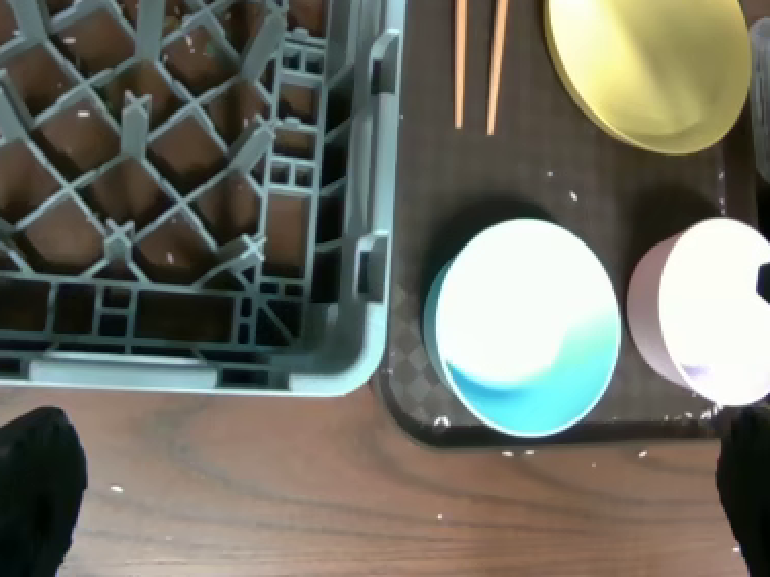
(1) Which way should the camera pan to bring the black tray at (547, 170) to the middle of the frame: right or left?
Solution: right
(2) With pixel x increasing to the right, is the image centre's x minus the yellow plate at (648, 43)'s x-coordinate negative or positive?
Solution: negative
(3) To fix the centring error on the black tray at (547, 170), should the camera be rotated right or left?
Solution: right
